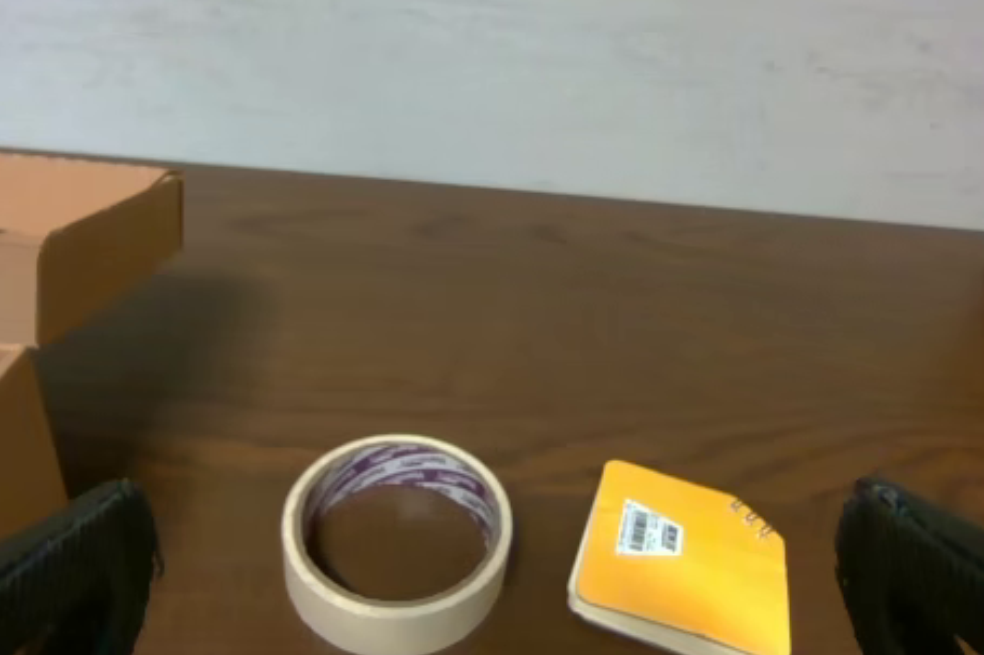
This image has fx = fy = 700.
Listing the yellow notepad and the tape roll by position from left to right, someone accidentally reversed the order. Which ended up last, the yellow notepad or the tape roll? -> The tape roll.
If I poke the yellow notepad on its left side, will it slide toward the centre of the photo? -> No.
